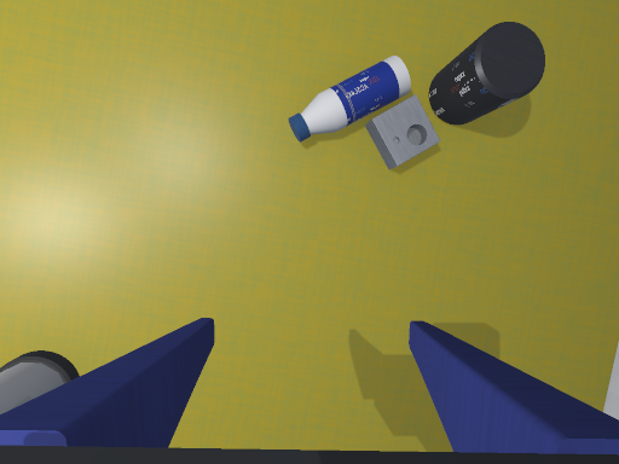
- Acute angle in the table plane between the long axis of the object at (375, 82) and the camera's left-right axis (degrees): 28
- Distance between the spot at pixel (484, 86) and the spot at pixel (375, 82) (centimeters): 11
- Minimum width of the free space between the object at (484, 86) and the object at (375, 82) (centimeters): 3
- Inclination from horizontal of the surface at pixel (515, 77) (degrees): 0
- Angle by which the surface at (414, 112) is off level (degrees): 0
